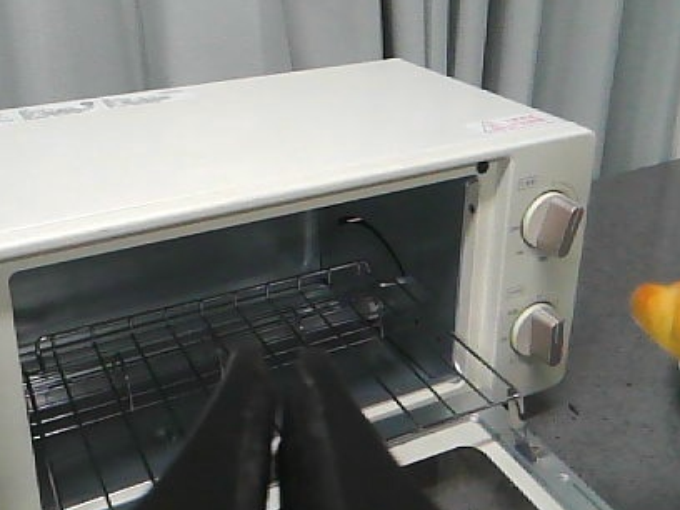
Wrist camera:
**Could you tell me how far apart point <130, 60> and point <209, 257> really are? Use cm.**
Straight line: 17.9 cm.

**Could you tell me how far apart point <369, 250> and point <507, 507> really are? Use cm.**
Straight line: 19.7 cm.

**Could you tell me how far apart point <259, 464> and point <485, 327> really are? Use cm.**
Straight line: 43.1 cm.

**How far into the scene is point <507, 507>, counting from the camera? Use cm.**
It's 46.6 cm away.

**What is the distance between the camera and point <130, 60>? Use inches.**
Roughly 25.6 in from the viewpoint.

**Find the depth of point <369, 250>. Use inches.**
Roughly 23.2 in from the viewpoint.

